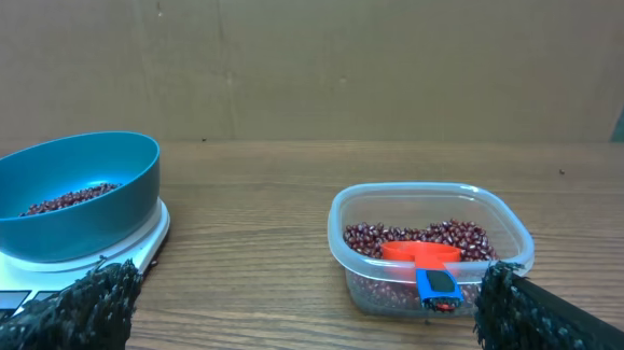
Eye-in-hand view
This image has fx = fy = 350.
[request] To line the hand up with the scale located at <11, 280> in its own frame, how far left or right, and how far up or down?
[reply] 0.273 m to the left and 0.163 m down
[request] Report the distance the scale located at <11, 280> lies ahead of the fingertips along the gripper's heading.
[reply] 0.164 m
